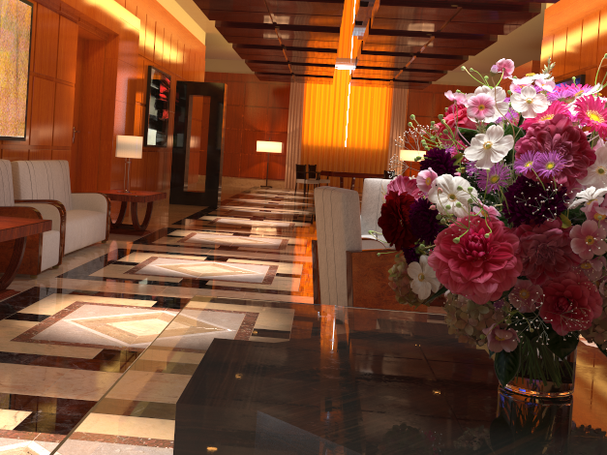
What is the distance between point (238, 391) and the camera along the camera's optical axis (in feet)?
5.13

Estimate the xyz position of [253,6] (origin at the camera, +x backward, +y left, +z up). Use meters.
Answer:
(-12.29, 0.73, 3.22)

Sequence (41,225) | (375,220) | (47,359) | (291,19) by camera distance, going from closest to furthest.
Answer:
(47,359) → (41,225) → (375,220) → (291,19)

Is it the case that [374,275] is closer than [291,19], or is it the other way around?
[374,275]

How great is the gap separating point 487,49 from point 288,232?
11835 millimetres

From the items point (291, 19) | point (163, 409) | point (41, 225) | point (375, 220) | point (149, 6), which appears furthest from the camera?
point (149, 6)

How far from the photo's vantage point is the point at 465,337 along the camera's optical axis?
5.19 ft

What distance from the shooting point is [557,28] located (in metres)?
14.3

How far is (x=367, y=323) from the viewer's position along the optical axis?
229 centimetres

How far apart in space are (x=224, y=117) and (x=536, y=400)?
1591cm

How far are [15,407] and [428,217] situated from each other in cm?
272

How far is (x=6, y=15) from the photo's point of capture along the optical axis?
803 centimetres

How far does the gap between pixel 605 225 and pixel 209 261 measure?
7592 millimetres

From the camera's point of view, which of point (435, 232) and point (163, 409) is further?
point (435, 232)

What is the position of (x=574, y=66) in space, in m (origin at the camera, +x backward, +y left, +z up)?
(-13.15, -4.10, 2.45)

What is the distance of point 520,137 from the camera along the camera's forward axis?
1623 mm

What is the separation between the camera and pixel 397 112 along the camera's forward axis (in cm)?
2829

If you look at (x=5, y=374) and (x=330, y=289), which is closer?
(x=5, y=374)

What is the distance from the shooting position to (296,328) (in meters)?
2.15

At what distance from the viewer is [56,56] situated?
9832 millimetres

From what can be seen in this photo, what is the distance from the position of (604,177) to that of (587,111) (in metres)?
0.12

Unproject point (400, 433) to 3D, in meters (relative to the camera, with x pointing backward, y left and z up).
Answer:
(-1.40, -0.15, -0.33)

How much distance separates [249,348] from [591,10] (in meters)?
11.9
